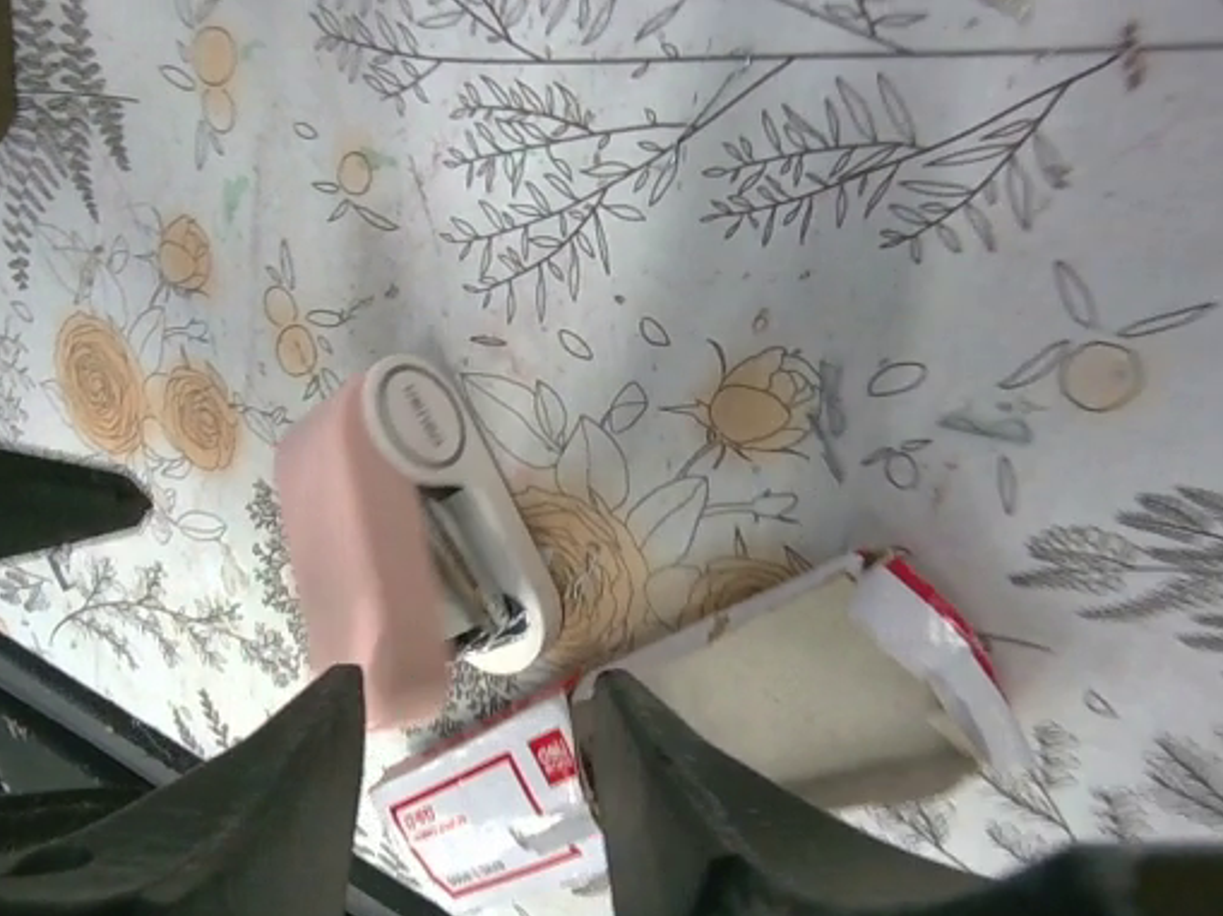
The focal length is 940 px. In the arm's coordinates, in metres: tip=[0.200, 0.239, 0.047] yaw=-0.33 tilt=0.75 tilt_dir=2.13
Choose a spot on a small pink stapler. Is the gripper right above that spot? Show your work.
Small pink stapler: pixel (416, 566)
Where the gripper would land: (615, 594)
Gap right in the picture ≈ -0.023 m
Gap up in the picture ≈ 0.011 m
Picture right, in the arm's axes = (cos(yaw), sin(yaw)) = (cos(-0.33), sin(-0.33)) = (0.946, -0.324)
Picture up, in the arm's axes = (-sin(yaw), cos(yaw)) = (0.324, 0.946)
Move = gap right × picture right + gap up × picture up = -0.023 × (0.946, -0.324) + 0.011 × (0.324, 0.946) = (-0.018, 0.018) m
New position = tip + move = (0.200, 0.239) + (-0.018, 0.018) = (0.182, 0.257) m
Length of the move = √((-0.018)² + 0.018²) = 0.025 m
Lined up (within 0.02 m)? 0.025 ≥ 0.02, so no
